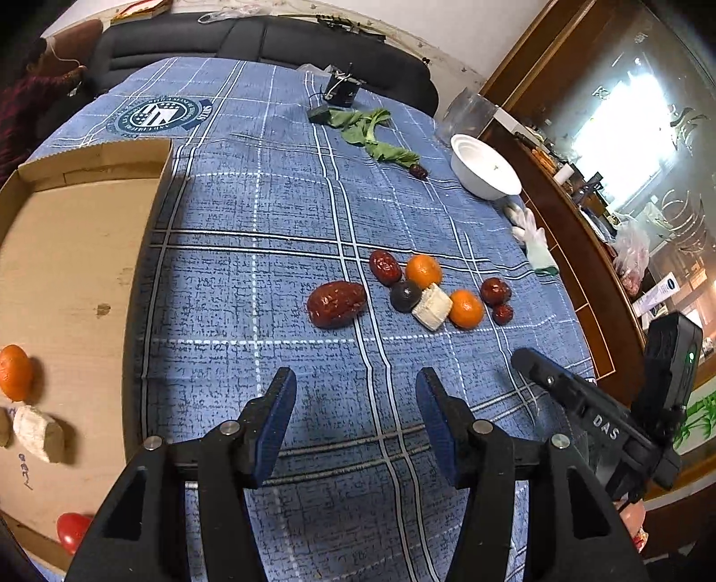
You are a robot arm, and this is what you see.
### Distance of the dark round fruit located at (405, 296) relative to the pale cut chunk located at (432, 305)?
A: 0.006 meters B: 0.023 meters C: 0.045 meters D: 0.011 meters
B

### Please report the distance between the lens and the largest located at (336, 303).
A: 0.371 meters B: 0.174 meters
B

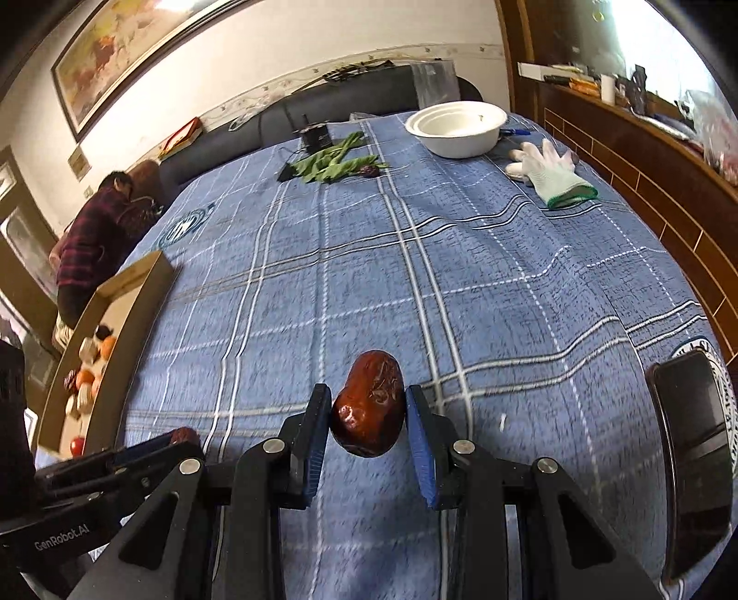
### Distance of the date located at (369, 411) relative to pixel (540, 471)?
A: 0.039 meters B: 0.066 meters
B

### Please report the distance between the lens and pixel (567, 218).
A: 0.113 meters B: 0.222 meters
B

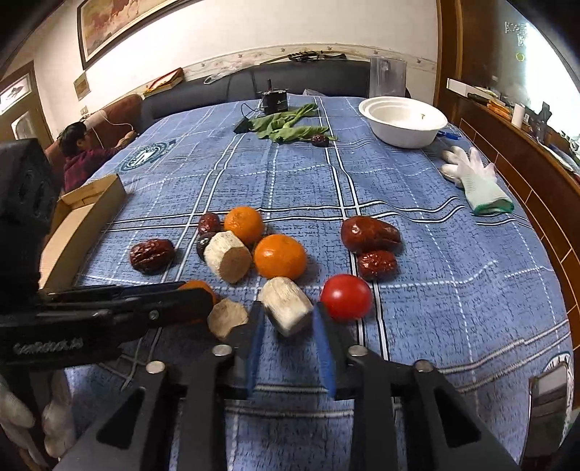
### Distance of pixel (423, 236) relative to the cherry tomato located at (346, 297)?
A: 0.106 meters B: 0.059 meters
A

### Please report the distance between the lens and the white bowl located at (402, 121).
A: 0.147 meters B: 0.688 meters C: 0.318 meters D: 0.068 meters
C

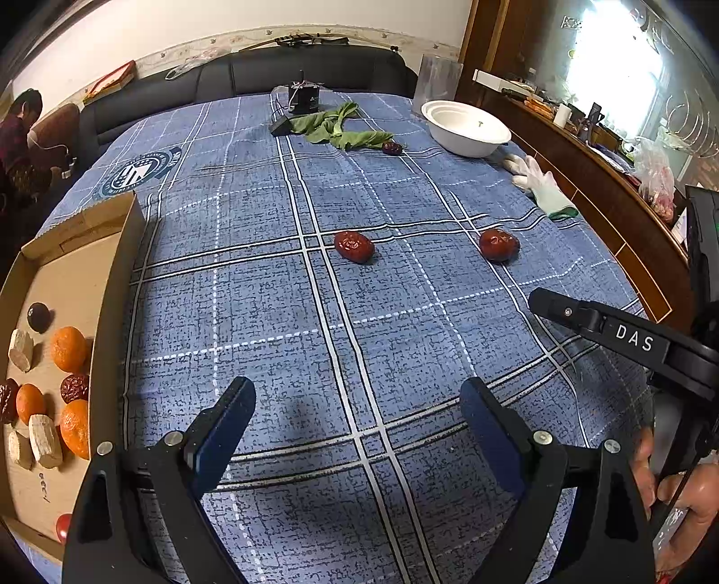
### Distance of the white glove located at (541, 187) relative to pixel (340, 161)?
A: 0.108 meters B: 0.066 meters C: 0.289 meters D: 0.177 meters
C

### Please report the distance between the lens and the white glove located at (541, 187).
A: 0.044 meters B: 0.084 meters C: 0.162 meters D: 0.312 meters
D

